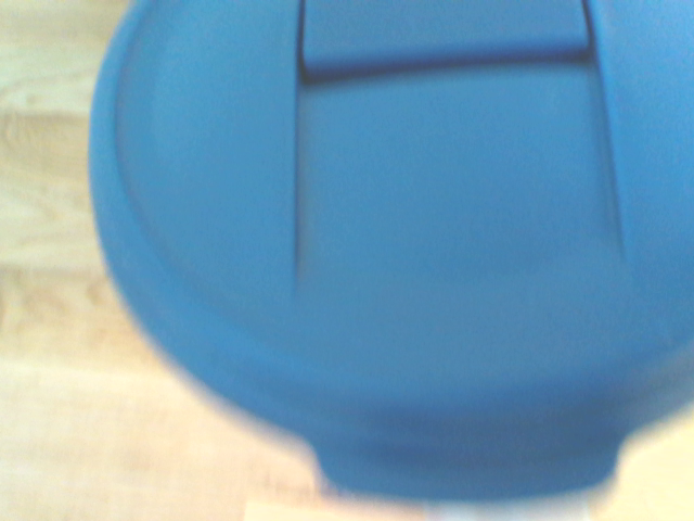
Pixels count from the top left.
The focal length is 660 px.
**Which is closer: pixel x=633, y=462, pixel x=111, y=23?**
It's pixel x=633, y=462.

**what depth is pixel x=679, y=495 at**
About 274 mm from the camera.

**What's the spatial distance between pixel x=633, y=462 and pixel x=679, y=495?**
About 21 mm.

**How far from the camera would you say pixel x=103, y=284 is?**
315 mm or so.

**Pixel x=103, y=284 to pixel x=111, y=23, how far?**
About 167 mm.

